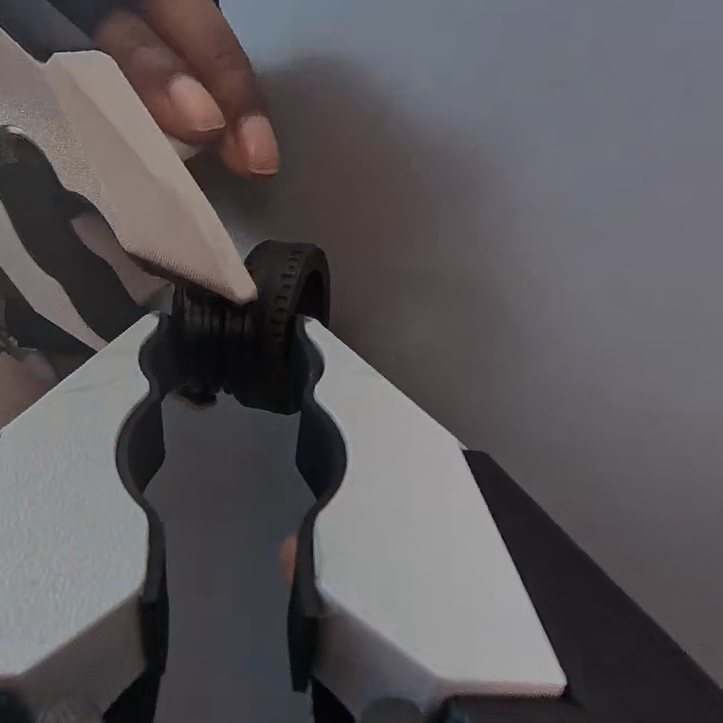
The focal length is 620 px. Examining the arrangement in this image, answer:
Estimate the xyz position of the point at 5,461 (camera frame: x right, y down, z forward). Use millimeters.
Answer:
(-52, 14, 81)

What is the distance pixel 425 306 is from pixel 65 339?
0.726 feet

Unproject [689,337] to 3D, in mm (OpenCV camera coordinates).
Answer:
(52, -4, 117)

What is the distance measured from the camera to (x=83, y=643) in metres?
0.060

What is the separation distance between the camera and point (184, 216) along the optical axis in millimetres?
122

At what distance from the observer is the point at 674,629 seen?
10.8cm

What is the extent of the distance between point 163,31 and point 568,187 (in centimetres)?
9.7

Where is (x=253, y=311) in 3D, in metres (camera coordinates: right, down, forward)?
(-0.024, -0.011, 0.129)

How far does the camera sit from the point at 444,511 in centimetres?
8.6

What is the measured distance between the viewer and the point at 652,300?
4.81 inches

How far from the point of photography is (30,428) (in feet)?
0.287

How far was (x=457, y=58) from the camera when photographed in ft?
0.550

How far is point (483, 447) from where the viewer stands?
137mm

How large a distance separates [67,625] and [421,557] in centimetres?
4.2

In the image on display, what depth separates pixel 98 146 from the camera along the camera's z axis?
12.0 cm
